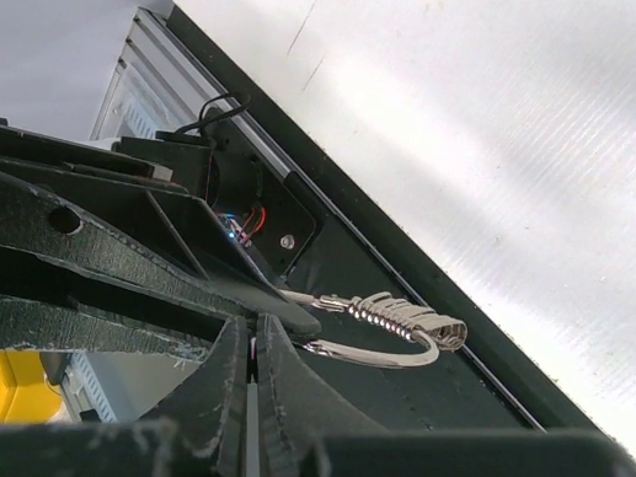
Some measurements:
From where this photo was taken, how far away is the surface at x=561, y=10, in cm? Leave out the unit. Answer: 35.9
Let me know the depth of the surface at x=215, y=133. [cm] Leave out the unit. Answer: 56.6
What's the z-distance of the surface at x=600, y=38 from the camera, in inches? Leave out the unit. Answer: 13.6
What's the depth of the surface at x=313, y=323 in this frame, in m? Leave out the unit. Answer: 0.164
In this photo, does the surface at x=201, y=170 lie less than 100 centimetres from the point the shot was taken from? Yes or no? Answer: Yes
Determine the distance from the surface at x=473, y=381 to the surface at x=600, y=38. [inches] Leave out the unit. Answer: 9.4
